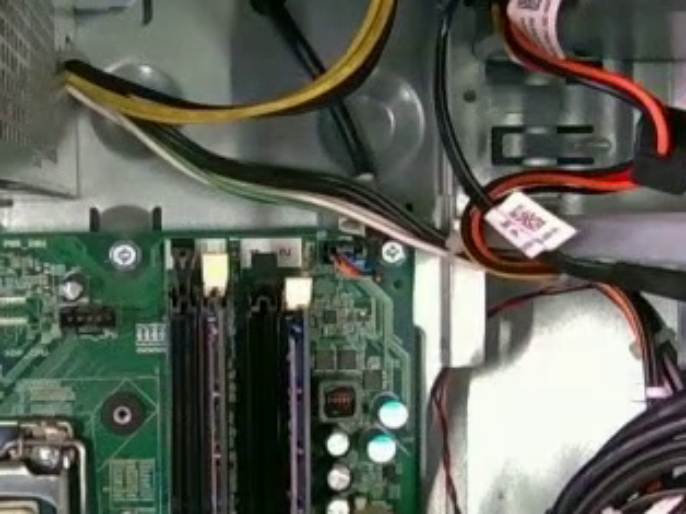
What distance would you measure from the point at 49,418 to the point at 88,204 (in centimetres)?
6.0

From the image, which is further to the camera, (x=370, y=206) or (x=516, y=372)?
(x=516, y=372)

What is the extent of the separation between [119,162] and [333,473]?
10.2 centimetres

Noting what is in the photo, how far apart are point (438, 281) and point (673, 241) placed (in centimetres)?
11.2

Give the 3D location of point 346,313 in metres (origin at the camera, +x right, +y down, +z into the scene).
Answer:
(0.000, 0.015, 0.240)

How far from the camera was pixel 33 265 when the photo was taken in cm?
22.4

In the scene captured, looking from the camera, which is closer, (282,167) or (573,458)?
(282,167)

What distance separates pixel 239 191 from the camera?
0.226 m

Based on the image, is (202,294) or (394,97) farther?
(394,97)

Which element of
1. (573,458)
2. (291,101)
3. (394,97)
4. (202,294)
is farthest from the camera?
(573,458)

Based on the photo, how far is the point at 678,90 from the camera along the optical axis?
262 millimetres

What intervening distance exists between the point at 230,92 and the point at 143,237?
48 mm

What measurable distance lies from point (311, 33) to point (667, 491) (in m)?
0.146

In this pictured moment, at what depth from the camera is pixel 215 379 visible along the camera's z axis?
0.230 m

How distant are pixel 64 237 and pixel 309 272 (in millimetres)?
67

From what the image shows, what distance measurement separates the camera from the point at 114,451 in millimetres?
229

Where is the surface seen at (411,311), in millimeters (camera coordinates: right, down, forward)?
(18, 15, 244)

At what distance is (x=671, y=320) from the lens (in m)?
0.278

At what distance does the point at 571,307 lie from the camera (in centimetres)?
26.9

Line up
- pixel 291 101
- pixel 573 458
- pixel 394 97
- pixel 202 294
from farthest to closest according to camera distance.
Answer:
pixel 573 458
pixel 394 97
pixel 202 294
pixel 291 101

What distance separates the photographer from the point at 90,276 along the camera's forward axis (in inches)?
8.91

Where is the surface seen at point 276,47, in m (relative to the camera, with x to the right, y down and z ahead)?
(-0.019, -0.059, 0.244)

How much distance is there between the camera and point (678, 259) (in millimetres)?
143
